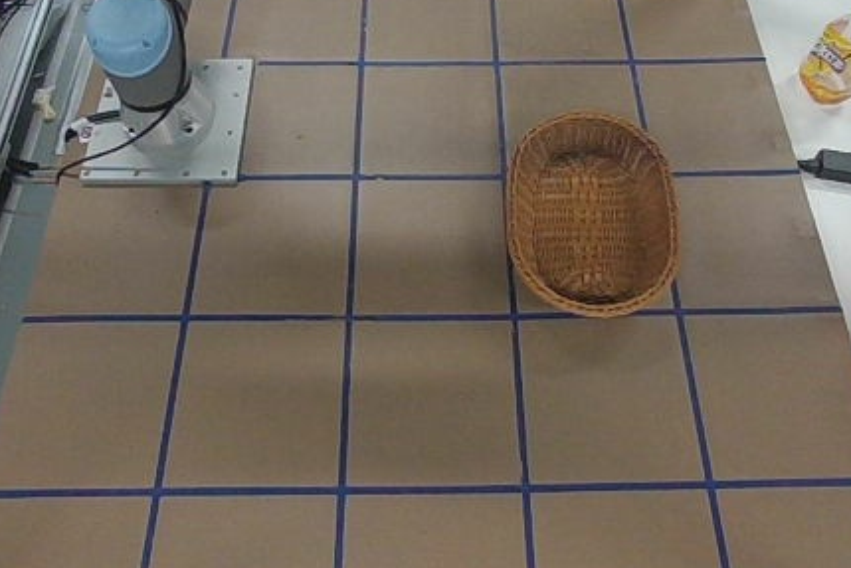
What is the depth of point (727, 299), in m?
1.068
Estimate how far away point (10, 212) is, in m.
2.078
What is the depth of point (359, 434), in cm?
98.1
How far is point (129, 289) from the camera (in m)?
1.086
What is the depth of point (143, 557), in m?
0.909
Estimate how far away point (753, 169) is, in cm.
118.3
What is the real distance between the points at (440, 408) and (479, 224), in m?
0.294
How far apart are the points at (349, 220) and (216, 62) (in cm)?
39.9
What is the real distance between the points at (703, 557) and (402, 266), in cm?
55.1
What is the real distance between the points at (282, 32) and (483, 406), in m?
0.765
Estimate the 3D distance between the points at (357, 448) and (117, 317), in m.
0.401
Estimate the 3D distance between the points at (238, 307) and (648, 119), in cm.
73.1
